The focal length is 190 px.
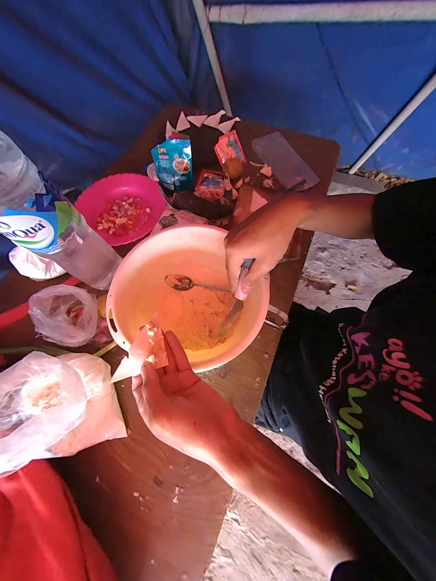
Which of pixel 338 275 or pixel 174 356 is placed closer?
pixel 174 356

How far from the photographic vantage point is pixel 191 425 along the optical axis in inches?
6.63

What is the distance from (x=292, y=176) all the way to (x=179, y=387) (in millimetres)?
580

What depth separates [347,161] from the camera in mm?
1329

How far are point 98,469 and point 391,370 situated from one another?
42.0cm

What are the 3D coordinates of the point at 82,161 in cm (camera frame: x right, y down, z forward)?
(-47.8, -45.5, 66.3)

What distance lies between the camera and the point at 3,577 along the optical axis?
20.0 centimetres

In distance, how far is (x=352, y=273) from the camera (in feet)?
4.127

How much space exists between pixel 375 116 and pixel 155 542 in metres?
1.757

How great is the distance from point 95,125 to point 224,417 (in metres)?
1.016

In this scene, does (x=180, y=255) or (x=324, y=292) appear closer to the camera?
(x=180, y=255)

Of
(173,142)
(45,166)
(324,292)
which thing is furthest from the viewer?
(324,292)

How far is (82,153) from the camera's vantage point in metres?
0.656

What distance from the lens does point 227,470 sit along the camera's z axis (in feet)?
0.544

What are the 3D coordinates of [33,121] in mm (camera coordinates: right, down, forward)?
(-529, -485, 542)

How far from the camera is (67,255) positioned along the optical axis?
284mm

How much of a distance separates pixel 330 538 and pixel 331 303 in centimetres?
114.3

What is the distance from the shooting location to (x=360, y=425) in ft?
0.608

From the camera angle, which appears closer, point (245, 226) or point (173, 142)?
point (245, 226)

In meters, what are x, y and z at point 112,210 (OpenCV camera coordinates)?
(-0.266, -0.202, 0.476)

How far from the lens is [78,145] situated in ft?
2.103

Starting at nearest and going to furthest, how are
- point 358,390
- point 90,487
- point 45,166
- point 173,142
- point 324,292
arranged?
point 358,390 < point 90,487 < point 173,142 < point 45,166 < point 324,292

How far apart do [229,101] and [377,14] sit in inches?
25.72
